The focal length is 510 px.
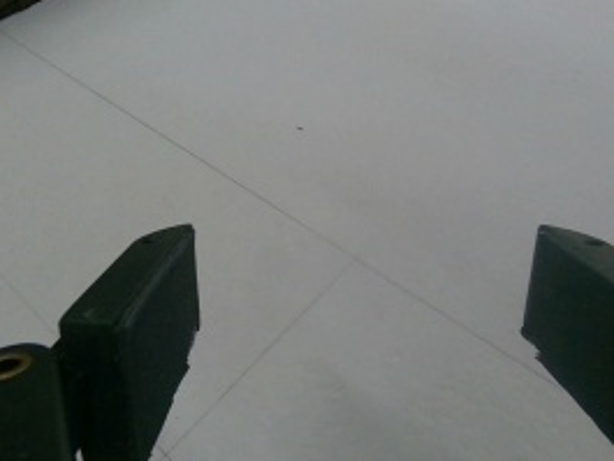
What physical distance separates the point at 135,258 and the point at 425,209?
14.2cm

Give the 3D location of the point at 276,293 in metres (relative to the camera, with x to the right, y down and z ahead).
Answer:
(-0.011, 0.023, 0.184)

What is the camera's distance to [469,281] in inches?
7.11

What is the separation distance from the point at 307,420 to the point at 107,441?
3.70 inches

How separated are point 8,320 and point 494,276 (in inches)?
7.03

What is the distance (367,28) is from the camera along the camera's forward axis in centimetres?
28.7

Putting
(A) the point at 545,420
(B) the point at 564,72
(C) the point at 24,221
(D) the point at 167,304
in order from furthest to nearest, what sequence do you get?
1. (B) the point at 564,72
2. (C) the point at 24,221
3. (A) the point at 545,420
4. (D) the point at 167,304

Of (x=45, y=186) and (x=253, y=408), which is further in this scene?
(x=45, y=186)

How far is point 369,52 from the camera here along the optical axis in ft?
0.893

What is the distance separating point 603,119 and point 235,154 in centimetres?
16.9

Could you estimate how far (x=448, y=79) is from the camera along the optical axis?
253 millimetres

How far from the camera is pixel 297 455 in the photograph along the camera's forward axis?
148mm

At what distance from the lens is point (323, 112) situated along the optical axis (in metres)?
0.245

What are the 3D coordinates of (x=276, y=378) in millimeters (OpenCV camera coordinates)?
(-10, 48, 164)

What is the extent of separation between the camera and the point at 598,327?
0.261 ft

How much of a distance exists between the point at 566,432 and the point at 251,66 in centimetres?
22.2

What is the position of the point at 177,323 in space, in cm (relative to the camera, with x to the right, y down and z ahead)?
(-2.2, 1.5, 8.5)

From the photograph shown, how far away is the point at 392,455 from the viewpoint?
14.6 cm

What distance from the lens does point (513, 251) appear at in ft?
0.613

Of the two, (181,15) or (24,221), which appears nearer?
(24,221)

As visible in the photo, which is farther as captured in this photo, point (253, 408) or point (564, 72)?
point (564, 72)

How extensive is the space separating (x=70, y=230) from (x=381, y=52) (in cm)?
17.9

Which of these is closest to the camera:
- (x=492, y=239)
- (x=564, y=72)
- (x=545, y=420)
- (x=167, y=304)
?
(x=167, y=304)
